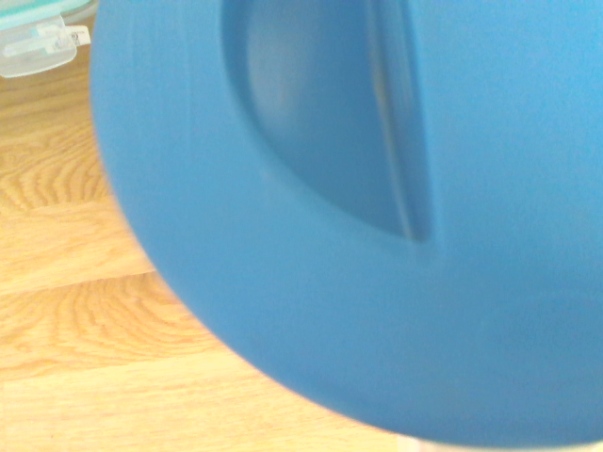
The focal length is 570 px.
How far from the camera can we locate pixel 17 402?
13.28 inches

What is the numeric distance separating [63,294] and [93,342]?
0.115 ft

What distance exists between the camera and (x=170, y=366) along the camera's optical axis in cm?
33.1

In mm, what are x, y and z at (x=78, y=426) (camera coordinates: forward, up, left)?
(331, -118, 129)

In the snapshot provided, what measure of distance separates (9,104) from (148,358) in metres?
0.188

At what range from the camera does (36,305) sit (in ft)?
1.134

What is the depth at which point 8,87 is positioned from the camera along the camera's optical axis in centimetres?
37.5

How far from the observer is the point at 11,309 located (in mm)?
347

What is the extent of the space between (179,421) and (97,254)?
0.110m

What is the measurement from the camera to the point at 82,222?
0.352 metres

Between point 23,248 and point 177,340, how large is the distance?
0.373 ft

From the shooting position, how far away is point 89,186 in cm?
35.5

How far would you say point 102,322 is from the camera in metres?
0.339

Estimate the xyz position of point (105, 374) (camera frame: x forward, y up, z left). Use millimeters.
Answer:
(334, -89, 114)

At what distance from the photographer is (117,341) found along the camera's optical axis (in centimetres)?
33.6

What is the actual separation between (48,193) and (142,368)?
124 millimetres

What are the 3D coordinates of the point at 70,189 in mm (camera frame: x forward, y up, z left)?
(356, 19, 144)

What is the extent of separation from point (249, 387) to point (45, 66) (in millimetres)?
217
